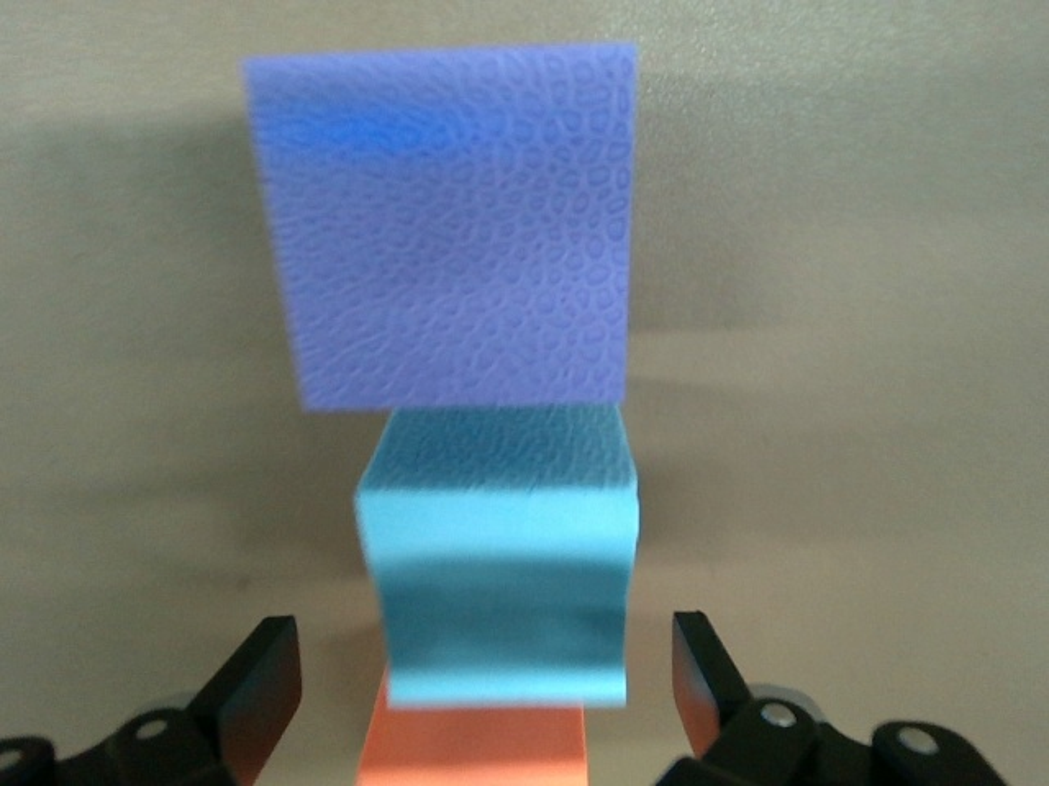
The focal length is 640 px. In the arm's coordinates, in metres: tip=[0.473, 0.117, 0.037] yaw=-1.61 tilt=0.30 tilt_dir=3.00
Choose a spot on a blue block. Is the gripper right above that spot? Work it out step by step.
Blue block: pixel (500, 559)
Going straight down, the gripper lands at: (486, 626)
Gap right in the image ≈ 0.006 m
Gap up in the image ≈ 0.034 m
Image right, in the arm's axes = (cos(yaw), sin(yaw)) = (cos(-1.61), sin(-1.61)) = (-0.039, -0.999)
Image up, in the arm's axes = (-sin(yaw), cos(yaw)) = (0.999, -0.039)
Move = gap right × image right + gap up × image up = 0.006 × (-0.039, -0.999) + 0.034 × (0.999, -0.039) = (0.034, -0.007) m
New position = tip + move = (0.473, 0.117) + (0.034, -0.007) = (0.507, 0.110) m
Distance to move = √(0.034² + (-0.007)²) = 0.035 m
Lined up (within 0.02 m)? 0.035 ≥ 0.02, so no
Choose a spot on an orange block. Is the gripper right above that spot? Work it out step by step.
Orange block: pixel (484, 745)
Going straight down, the gripper lands at: (486, 626)
Gap right in the image ≈ -0.002 m
Gap up in the image ≈ -0.041 m
Image right, in the arm's axes = (cos(yaw), sin(yaw)) = (cos(-1.61), sin(-1.61)) = (-0.039, -0.999)
Image up, in the arm's axes = (-sin(yaw), cos(yaw)) = (0.999, -0.039)
Move = gap right × image right + gap up × image up = -0.002 × (-0.039, -0.999) + (-0.041) × (0.999, -0.039) = (-0.041, 0.004) m
New position = tip + move = (0.473, 0.117) + (-0.041, 0.004) = (0.432, 0.121) m
Distance to move = √((-0.041)² + 0.004²) = 0.041 m
Lined up (within 0.02 m)? 0.041 ≥ 0.02, so no
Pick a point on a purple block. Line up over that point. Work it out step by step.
Purple block: pixel (445, 230)
Going straight down, the gripper lands at: (486, 626)
Gap right in the image ≈ -0.003 m
Gap up in the image ≈ 0.103 m
Image right, in the arm's axes = (cos(yaw), sin(yaw)) = (cos(-1.61), sin(-1.61)) = (-0.039, -0.999)
Image up, in the arm's axes = (-sin(yaw), cos(yaw)) = (0.999, -0.039)
Move = gap right × image right + gap up × image up = -0.003 × (-0.039, -0.999) + 0.103 × (0.999, -0.039) = (0.103, -0.001) m
New position = tip + move = (0.473, 0.117) + (0.103, -0.001) = (0.576, 0.116) m
Distance to move = √(0.103² + (-0.001)²) = 0.103 m
Already lined up (within 0.02 m)? 0.103 ≥ 0.02, so no
